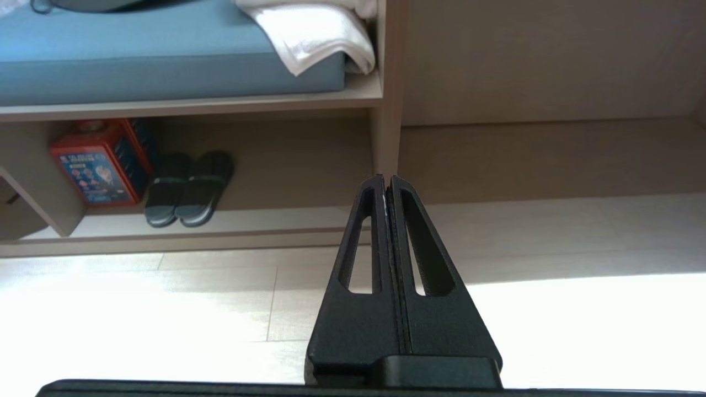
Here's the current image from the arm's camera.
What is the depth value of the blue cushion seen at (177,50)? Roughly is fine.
Around 62 cm.
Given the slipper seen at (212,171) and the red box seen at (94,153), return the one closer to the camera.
The closer one is the red box.
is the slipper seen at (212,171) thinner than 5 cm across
no
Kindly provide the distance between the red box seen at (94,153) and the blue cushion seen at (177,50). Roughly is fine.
Estimated: 42 cm.
